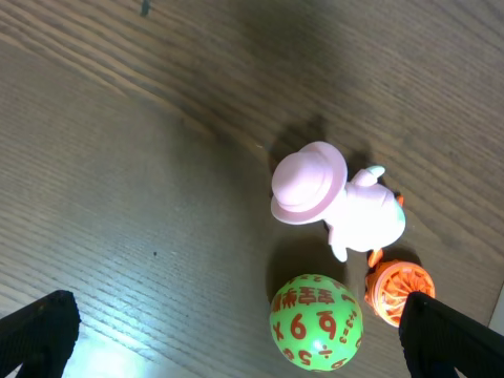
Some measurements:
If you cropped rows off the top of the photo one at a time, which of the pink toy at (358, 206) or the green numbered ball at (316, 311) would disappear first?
the pink toy
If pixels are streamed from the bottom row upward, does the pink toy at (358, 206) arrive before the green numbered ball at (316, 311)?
no
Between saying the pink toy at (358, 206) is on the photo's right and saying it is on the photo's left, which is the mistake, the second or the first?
the second
